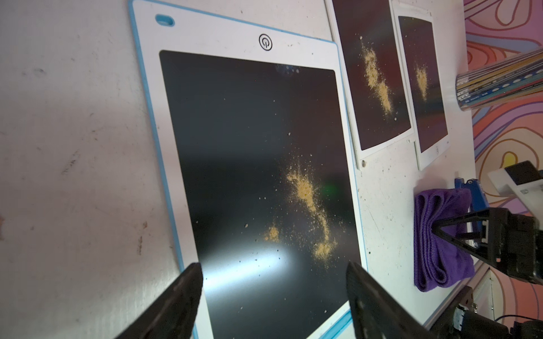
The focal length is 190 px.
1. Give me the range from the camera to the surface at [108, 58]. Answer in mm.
107 mm
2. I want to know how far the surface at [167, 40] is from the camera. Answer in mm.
123 mm
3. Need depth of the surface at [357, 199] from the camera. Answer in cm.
22.1 cm
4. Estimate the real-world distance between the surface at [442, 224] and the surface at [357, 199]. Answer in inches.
6.9 in
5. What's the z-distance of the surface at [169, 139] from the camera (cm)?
12.2 cm
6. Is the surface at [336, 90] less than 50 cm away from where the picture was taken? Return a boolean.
true
